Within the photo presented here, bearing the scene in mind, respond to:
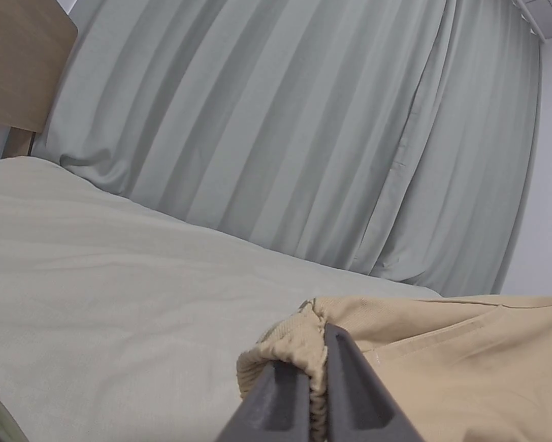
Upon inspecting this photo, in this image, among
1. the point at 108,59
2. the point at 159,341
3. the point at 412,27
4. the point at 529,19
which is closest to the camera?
the point at 159,341

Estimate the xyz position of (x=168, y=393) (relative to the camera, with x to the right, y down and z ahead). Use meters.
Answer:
(-0.100, 0.157, 0.213)

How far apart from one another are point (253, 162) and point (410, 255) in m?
0.930

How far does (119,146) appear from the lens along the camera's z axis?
851mm

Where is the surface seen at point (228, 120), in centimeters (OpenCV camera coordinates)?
(-17.9, -36.2, 92.0)

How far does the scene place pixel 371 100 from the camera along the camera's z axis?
3.530ft

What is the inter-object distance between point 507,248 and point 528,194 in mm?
467

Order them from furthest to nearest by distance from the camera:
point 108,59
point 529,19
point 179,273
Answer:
point 529,19 → point 108,59 → point 179,273

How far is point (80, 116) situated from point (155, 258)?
2.085 feet

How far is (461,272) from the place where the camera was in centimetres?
142.1

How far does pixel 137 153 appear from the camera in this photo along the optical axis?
0.887 meters

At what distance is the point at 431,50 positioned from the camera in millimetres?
1083

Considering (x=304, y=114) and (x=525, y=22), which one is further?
(x=525, y=22)

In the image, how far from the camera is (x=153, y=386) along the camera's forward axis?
21.3cm

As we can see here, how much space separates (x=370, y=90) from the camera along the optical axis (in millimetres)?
1059

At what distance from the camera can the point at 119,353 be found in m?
0.232

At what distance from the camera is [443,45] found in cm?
104.8

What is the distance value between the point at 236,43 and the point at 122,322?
997mm

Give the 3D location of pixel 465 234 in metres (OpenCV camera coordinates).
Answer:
(1.153, 0.108, 1.369)

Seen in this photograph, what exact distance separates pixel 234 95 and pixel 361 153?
60.4 centimetres

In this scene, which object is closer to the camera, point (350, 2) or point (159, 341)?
point (159, 341)

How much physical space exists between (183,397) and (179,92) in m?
0.919

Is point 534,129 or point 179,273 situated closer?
point 179,273
